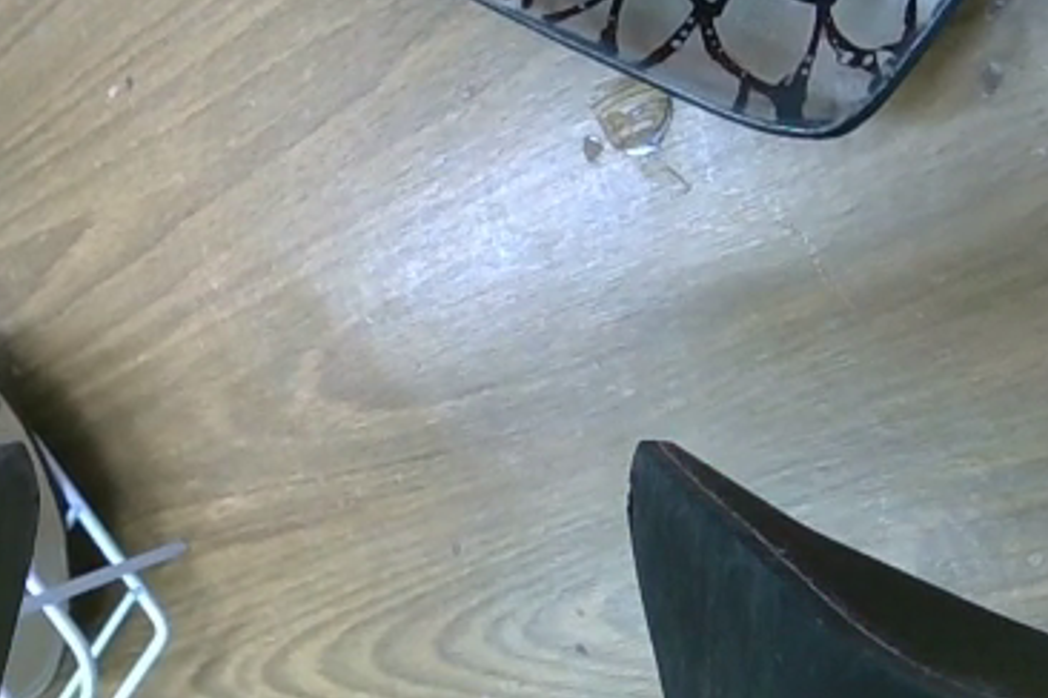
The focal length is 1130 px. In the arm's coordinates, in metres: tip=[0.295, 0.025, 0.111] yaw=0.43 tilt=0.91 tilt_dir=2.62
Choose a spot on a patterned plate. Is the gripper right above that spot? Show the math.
Patterned plate: pixel (783, 7)
Going straight down, the gripper lands at: (634, 349)
Error right in the image: about 0.033 m
Error up in the image: about 0.063 m
Image right, in the arm's axes = (cos(yaw), sin(yaw)) = (cos(0.43), sin(0.43)) = (0.909, 0.417)
Image up, in the arm's axes = (-sin(yaw), cos(yaw)) = (-0.417, 0.909)
Move = error right * image right + error up * image up = 0.033 * (0.909, 0.417) + 0.063 * (-0.417, 0.909) = (0.004, 0.071) m
New position = tip + move = (0.295, 0.025) + (0.004, 0.071) = (0.299, 0.096) m
Distance to move = sqrt(0.004^2 + 0.071^2) = 0.071 m
Lined up (within 0.02 m)? 0.071 >= 0.02, so no
